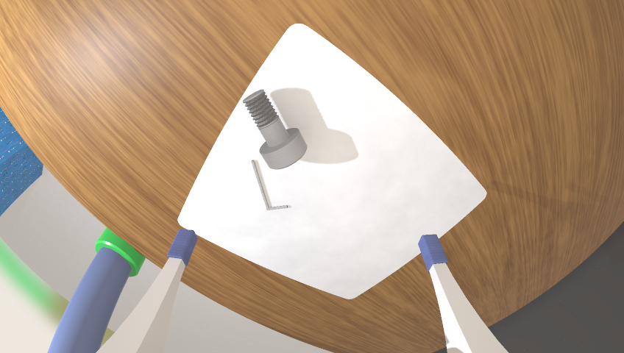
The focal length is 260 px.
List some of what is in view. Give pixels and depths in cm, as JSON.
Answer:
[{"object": "bolt", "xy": [274, 133], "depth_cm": 19.8}, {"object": "hex key", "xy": [263, 191], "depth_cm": 26.0}]

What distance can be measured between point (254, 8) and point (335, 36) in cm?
6.8

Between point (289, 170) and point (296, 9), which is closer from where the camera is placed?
point (296, 9)

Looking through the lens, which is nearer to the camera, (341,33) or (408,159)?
(341,33)

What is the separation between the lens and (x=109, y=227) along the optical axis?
30.2 centimetres

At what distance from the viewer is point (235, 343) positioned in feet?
7.277

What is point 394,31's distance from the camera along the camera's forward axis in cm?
17.8

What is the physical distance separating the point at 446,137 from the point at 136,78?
31.0cm

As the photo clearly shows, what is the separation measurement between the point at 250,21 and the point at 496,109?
249 millimetres

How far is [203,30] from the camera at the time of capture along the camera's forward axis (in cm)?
17.5

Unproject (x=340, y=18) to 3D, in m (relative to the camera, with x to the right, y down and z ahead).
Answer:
(0.022, -0.124, 0.174)

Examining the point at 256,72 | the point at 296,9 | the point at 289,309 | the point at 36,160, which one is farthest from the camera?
the point at 36,160

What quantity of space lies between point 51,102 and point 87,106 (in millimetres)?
77

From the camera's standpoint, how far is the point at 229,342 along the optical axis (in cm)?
220.5

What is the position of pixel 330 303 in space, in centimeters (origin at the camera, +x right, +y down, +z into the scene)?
(3.2, 21.3, 39.2)

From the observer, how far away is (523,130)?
0.222 metres

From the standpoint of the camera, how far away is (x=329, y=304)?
1.296 ft

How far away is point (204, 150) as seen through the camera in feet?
0.775
